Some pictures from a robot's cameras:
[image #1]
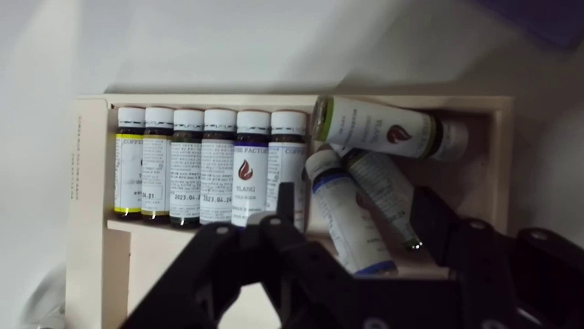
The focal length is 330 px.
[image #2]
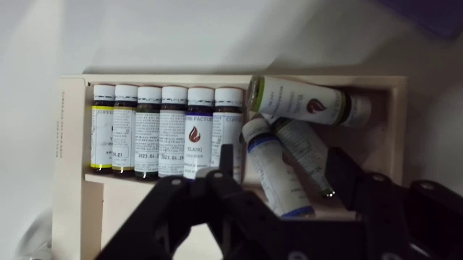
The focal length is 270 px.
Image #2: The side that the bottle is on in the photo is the left.
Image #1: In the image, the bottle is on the left.
